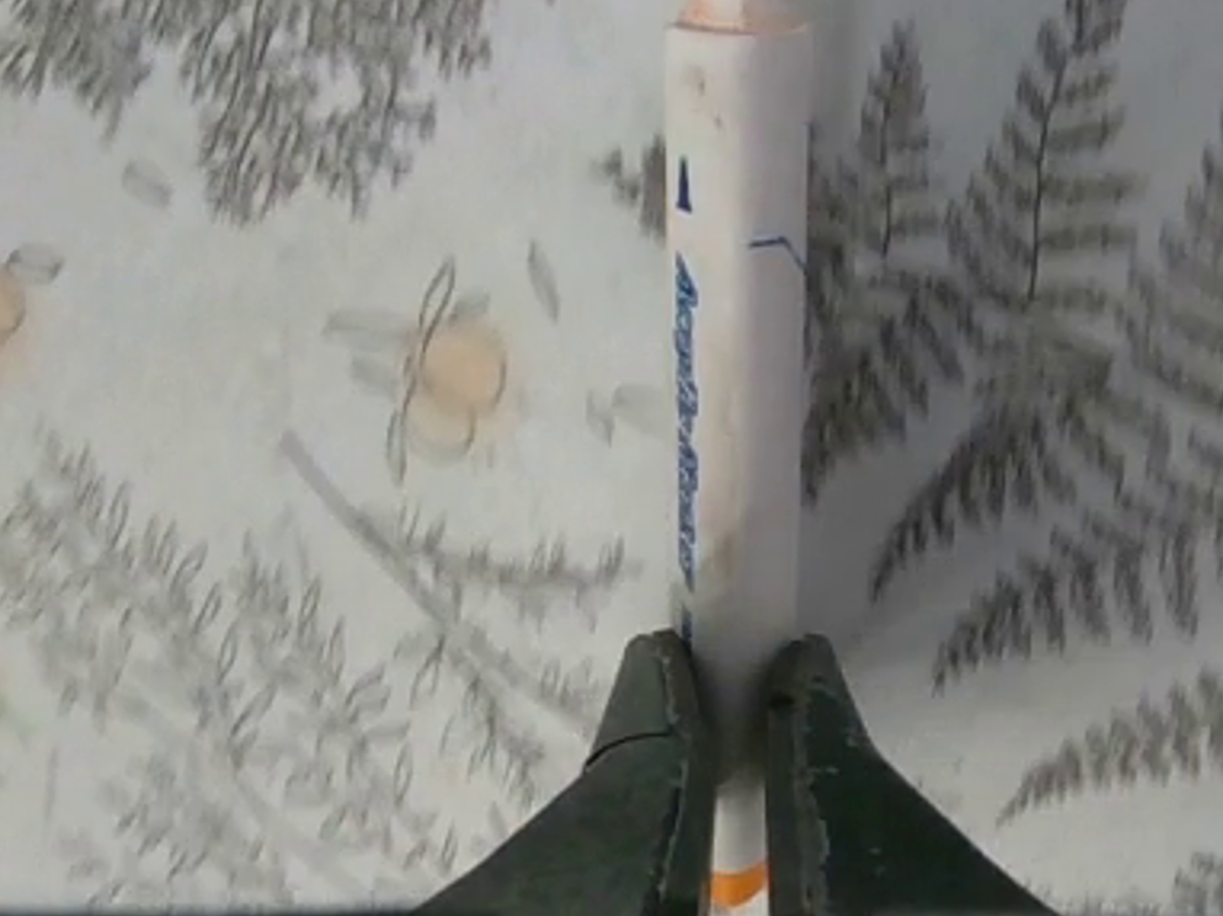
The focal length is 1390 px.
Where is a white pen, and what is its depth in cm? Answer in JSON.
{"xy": [734, 46], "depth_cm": 11.5}
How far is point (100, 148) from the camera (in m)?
0.152
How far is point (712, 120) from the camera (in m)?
0.118
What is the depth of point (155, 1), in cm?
14.4
